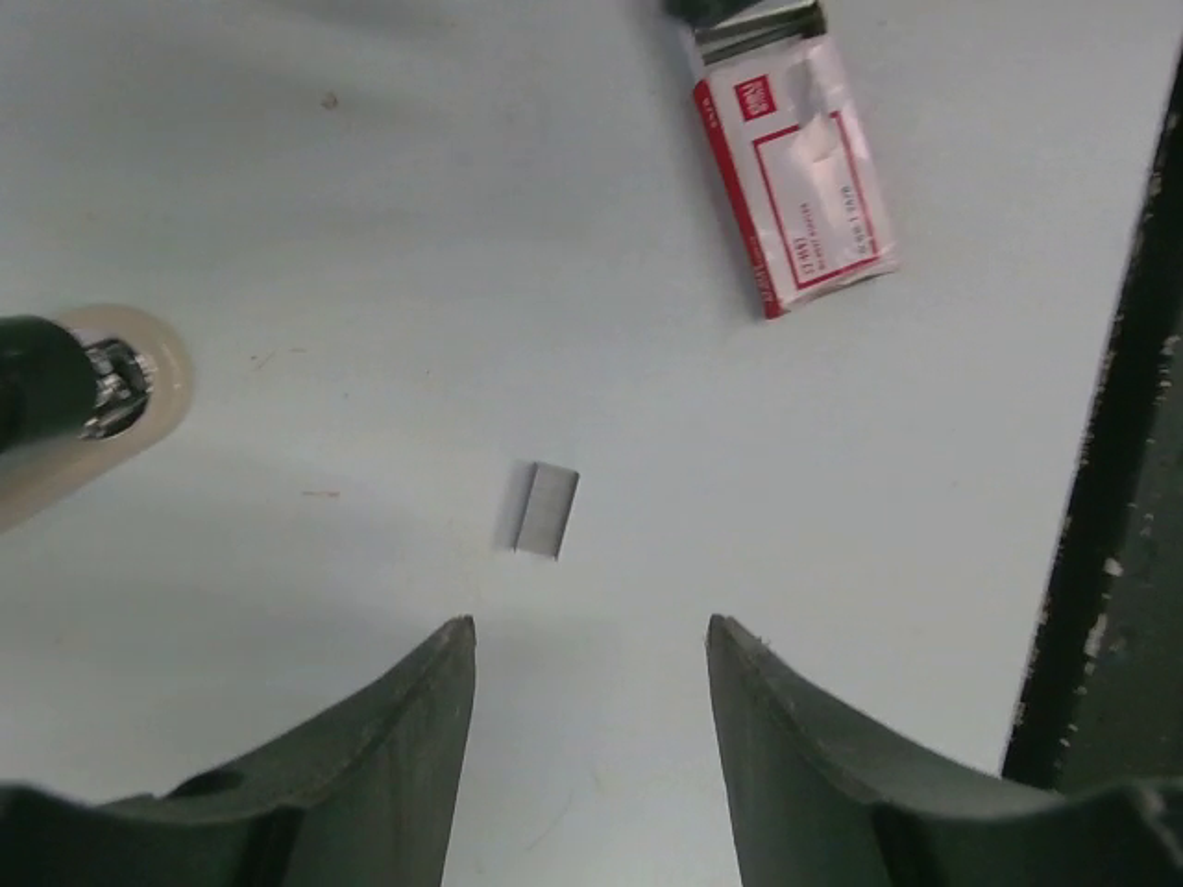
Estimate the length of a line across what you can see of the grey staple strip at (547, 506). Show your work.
Actual size ≈ 2.5 cm
Opposite edges: (536, 552), (557, 468)
Apparent size = sqrt((557 - 536)^2 + (552 - 468)^2) = 87 px
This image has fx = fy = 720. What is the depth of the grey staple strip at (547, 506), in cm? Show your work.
Distance from the camera = focal length * actual size / apparent size = 720 * 2.5 / 87 = 20.7 cm
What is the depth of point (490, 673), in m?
0.21
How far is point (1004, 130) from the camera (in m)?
0.20
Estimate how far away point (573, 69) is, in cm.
17.8
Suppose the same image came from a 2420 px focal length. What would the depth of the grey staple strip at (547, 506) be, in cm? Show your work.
Distance from the camera = focal length * actual size / apparent size = 2420 * 2.5 / 87 = 69.5 cm
